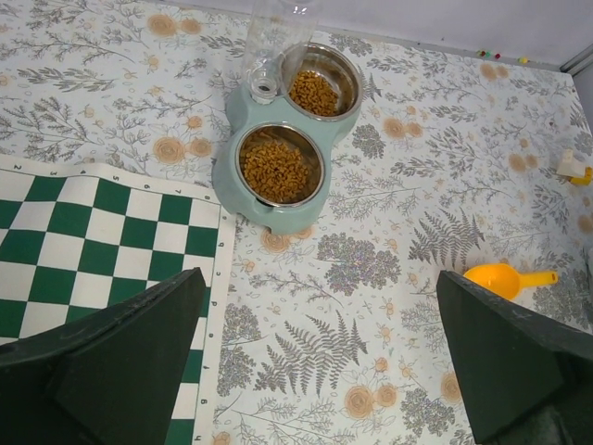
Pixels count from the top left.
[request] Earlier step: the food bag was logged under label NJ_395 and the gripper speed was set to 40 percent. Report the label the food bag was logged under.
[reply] The food bag was logged under label NJ_395.
[request] Tell me the distance from the viewpoint to the spot at pixel x=457, y=128. [millimeters] Number only.
[reply] 707
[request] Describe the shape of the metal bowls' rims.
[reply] The rims of the metal bowls are round.
[request] Estimate the true distance between the teal feeder located at x=234, y=182 and the spot at pixel x=457, y=128. [millimeters] Number only.
[reply] 440
[request] what is distance of the spot at pixel x=75, y=100 to the camera
[millimeters] Number only.
[reply] 527
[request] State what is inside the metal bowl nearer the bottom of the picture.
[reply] brown dry kibble
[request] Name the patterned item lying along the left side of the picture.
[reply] green and white checkered mat
[request] Which is the far one, the spot at pixel x=502, y=48 or the teal feeder located at x=234, y=182?
[reply] spot at pixel x=502, y=48
